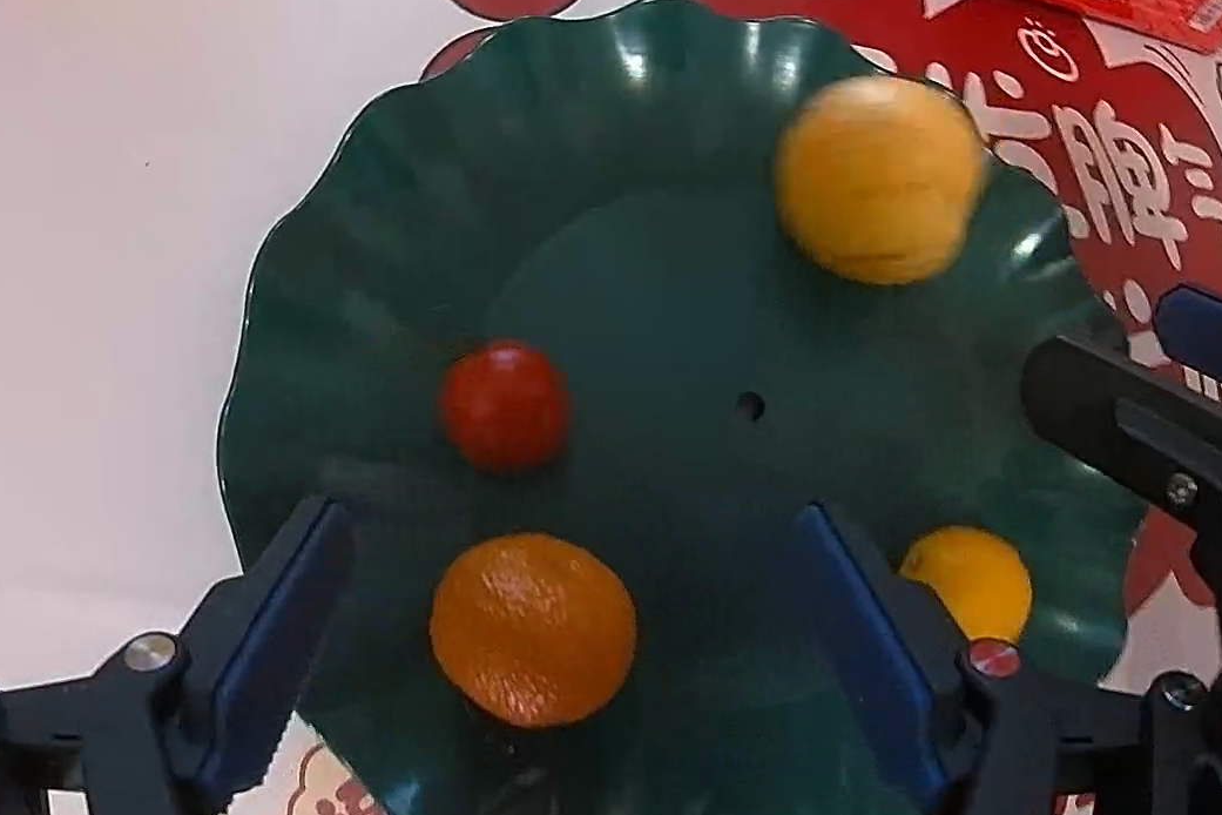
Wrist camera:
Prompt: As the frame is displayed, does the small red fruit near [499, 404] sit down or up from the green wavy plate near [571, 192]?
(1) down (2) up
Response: 1

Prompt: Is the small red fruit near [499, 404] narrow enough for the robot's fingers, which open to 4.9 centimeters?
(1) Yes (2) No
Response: 1

